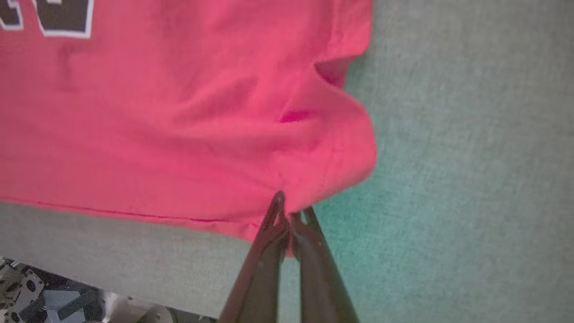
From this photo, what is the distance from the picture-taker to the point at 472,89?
0.107 m

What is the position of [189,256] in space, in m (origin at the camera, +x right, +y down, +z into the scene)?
(-0.066, 0.051, 0.147)

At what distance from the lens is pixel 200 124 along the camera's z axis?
4.57 inches

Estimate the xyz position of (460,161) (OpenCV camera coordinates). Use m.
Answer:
(0.090, -0.010, 0.113)

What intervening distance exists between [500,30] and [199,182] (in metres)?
0.172

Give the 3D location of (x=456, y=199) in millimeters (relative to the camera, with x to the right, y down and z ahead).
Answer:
(91, 11, 117)

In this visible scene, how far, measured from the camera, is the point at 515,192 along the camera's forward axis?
112 millimetres

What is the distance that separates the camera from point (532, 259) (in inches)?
4.66

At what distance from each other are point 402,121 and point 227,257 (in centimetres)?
13.1

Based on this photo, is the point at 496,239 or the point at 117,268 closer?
the point at 496,239

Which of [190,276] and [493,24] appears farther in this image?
[190,276]

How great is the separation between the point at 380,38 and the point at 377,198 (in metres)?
0.083

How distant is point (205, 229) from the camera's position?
131 millimetres

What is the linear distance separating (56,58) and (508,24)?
0.245 metres

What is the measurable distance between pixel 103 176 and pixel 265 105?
0.111 meters

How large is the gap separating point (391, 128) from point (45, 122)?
0.680ft

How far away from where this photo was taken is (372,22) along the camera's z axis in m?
0.107

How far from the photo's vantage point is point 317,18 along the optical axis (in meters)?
0.102

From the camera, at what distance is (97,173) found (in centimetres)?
13.4

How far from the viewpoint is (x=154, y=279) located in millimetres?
154

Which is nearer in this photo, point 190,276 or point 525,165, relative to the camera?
point 525,165
